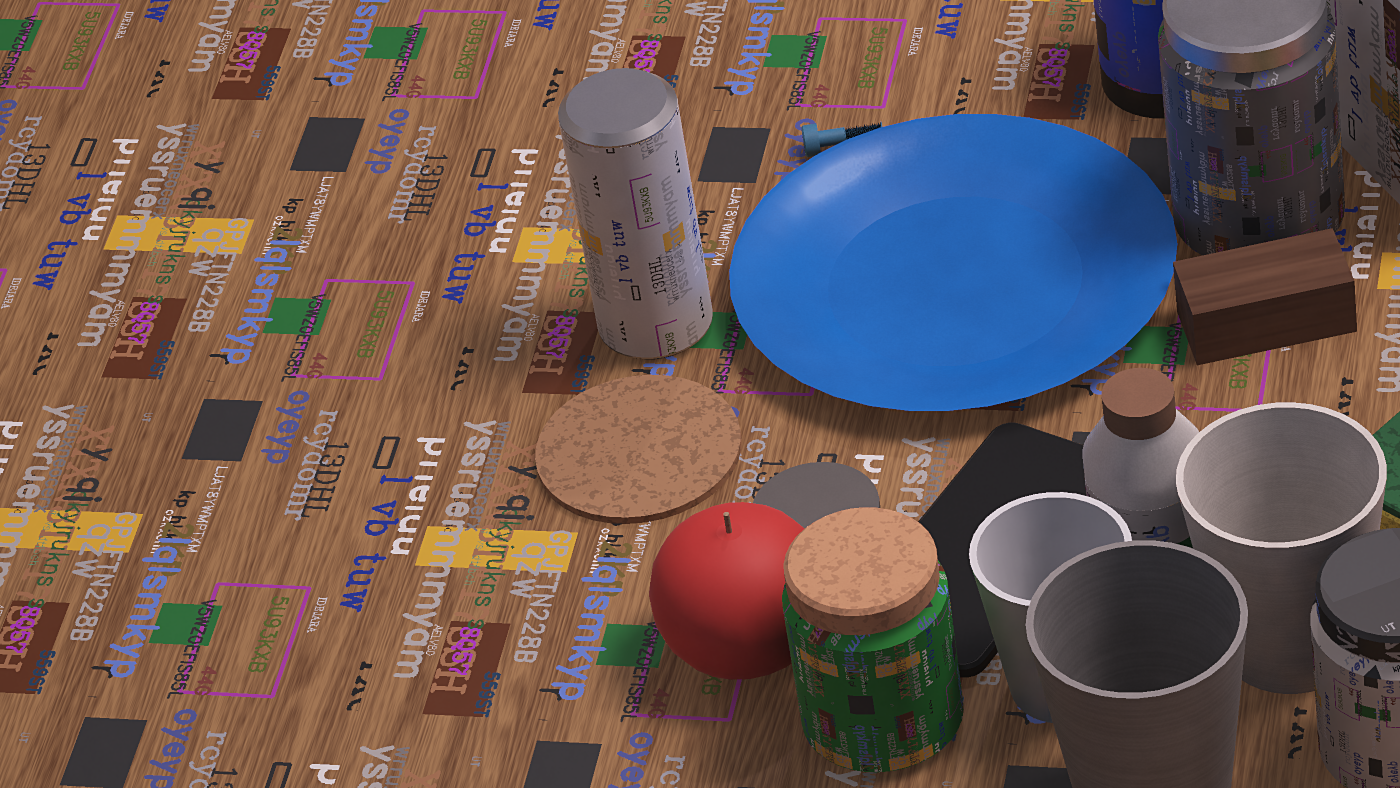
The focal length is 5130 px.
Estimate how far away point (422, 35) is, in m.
2.528
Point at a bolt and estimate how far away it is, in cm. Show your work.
Position in the image: (830, 136)
Edge pixels: (803, 141), (874, 129)
Apparent size = √((874 - 803)² + (141 - 129)²) = 72 px
Physical size ≈ 3.4 cm
Distance = focal length · physical size / apparent size = 5130 · 3.4 / 72 = 242.2 cm
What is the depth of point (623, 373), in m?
2.326
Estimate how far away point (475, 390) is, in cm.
233.0
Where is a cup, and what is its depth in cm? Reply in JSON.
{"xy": [1280, 519], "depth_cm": 214.4}
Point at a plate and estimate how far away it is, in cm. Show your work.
Position in the image: (953, 262)
Edge pixels: (730, 289), (1175, 235)
Apparent size = √((1175 - 730)² + (289 - 235)²) = 448 px
Physical size ≈ 20.3 cm
Distance = focal length · physical size / apparent size = 5130 · 20.3 / 448 = 232.5 cm
